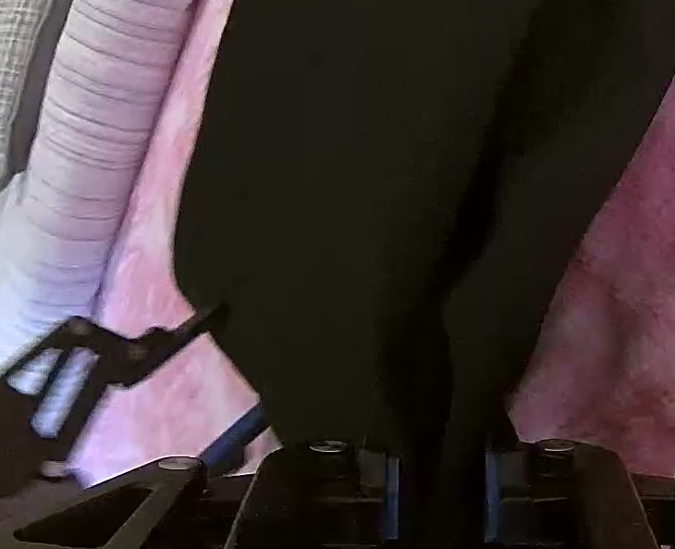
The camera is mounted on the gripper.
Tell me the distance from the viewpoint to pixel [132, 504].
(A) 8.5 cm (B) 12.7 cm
A
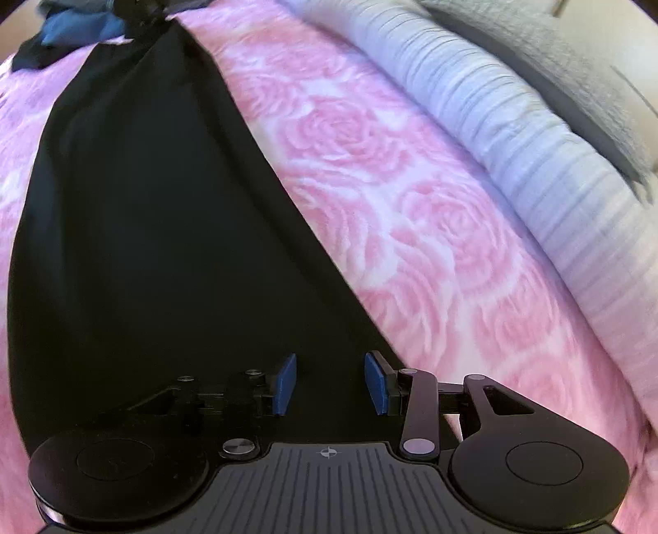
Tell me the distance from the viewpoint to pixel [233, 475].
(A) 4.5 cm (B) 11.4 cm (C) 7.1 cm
A
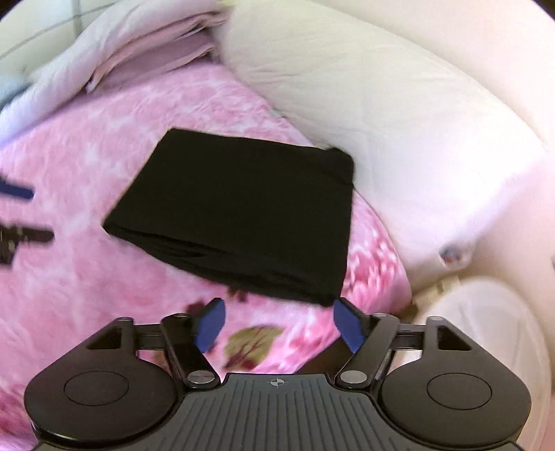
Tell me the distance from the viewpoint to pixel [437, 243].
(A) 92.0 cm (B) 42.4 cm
B
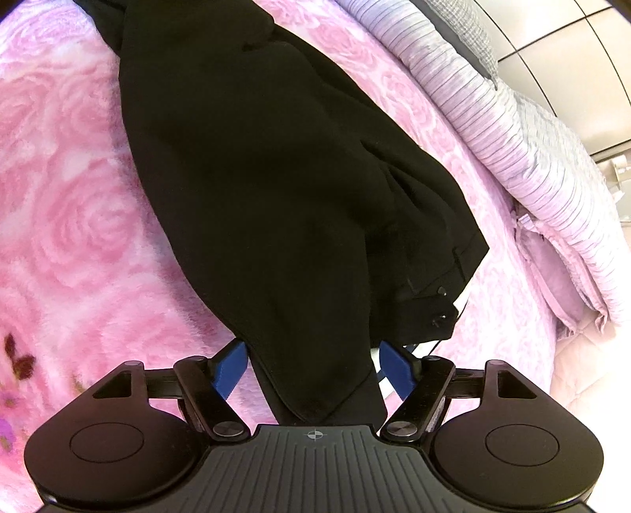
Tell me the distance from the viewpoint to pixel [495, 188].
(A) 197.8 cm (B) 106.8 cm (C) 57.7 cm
C
